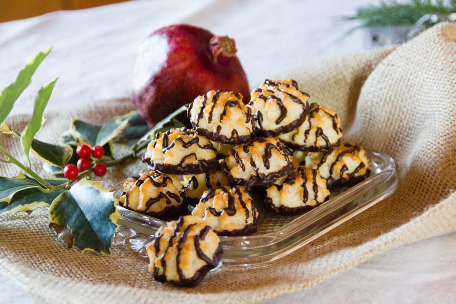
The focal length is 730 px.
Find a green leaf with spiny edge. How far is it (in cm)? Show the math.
Pixel: (37, 117)
Edges: (29, 166), (57, 77)
Size in pixels = √((57 - 29)² + (166 - 77)²) = 93 px
Physical size ≈ 6.1 cm
Distance = focal length × physical size / size in pixels = 730 × 6.1 / 93 = 47.9 cm
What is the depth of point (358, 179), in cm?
51.3
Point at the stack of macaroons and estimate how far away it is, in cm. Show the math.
Pixel: (236, 170)
Edges: (149, 247), (337, 116)
Size in pixels = √((337 - 149)² + (247 - 116)²) = 229 px
Physical size ≈ 14.9 cm
Distance = focal length × physical size / size in pixels = 730 × 14.9 / 229 = 47.5 cm
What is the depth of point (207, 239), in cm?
41.7
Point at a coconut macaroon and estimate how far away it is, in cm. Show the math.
Pixel: (184, 252)
Edges: (149, 270), (216, 233)
Size in pixels = √((216 - 149)² + (270 - 233)²) = 77 px
Physical size ≈ 4.3 cm
Distance = focal length × physical size / size in pixels = 730 × 4.3 / 77 = 40.8 cm
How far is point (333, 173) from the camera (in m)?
0.511
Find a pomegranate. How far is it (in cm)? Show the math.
Pixel: (184, 70)
Edges: (132, 85), (235, 54)
Size in pixels = √((235 - 132)² + (85 - 54)²) = 108 px
Physical size ≈ 8.6 cm
Distance = focal length × physical size / size in pixels = 730 × 8.6 / 108 = 58.1 cm
